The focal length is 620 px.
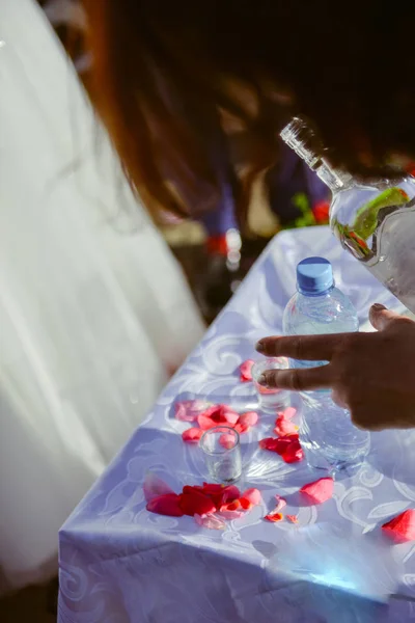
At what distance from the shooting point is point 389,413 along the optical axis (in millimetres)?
652

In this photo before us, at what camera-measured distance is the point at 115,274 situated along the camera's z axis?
5.77 ft

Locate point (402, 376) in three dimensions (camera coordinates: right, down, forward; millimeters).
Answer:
(205, 68, 653)

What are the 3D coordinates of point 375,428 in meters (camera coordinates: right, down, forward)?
(0.18, 0.12, 0.66)

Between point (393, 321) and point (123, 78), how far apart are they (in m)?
0.44

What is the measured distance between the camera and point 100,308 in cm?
162

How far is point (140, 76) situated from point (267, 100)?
86mm

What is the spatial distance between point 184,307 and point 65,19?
40.6 inches

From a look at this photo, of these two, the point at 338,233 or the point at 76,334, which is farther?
the point at 76,334

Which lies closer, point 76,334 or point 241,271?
point 76,334

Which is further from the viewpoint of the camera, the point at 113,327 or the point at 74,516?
the point at 113,327

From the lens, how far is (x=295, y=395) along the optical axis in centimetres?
100

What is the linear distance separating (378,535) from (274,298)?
61 cm

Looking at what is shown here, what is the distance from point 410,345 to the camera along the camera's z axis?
2.21 feet

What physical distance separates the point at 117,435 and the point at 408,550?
1.07 meters

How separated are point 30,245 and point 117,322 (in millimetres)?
346

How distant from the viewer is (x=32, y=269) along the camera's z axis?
1.45 m

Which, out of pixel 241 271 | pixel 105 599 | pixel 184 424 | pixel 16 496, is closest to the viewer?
pixel 105 599

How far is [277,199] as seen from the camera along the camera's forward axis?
2154 mm

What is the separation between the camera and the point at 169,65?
389mm

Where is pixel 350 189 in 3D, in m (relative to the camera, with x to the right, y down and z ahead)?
(0.19, -0.16, 0.84)

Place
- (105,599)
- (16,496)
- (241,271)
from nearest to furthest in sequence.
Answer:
(105,599)
(16,496)
(241,271)

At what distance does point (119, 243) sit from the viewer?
1.76 m
